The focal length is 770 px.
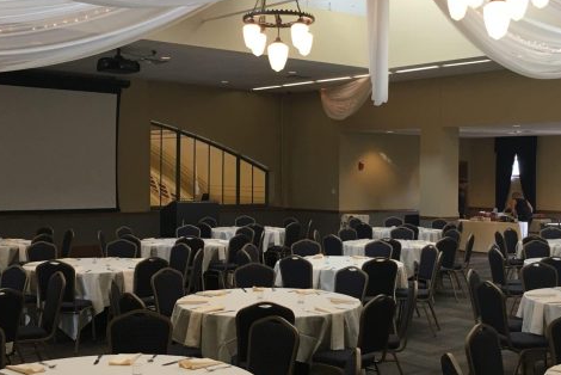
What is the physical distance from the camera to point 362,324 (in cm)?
591

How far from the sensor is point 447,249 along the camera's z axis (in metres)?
11.5

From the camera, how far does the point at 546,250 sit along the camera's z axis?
11023mm

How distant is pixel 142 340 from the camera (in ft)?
17.4

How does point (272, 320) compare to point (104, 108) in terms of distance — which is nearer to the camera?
point (272, 320)

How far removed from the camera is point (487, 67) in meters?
15.2

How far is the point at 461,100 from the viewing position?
16634 millimetres

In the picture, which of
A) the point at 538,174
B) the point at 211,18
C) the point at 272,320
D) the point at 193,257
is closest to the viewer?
the point at 272,320

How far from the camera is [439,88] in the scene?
17023mm

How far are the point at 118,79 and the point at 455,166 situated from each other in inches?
303

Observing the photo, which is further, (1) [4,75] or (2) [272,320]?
(1) [4,75]

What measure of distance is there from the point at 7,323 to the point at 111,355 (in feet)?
6.35

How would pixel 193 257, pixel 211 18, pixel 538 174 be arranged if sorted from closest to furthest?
pixel 193 257 → pixel 211 18 → pixel 538 174

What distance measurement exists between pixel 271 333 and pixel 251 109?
1505 centimetres

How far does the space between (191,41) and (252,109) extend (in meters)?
6.78

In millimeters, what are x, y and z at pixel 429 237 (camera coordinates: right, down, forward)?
(2823, 939, 14673)

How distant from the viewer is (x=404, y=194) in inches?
825

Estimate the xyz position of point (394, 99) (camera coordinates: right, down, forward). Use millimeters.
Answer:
(2686, -2067, 18133)

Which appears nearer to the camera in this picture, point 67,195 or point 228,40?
point 228,40

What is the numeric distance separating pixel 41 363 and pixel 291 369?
5.03ft

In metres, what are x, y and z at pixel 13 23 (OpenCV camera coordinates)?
(-1.95, -1.20, 5.67)

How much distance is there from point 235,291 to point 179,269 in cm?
284

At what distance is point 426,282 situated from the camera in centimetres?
1009
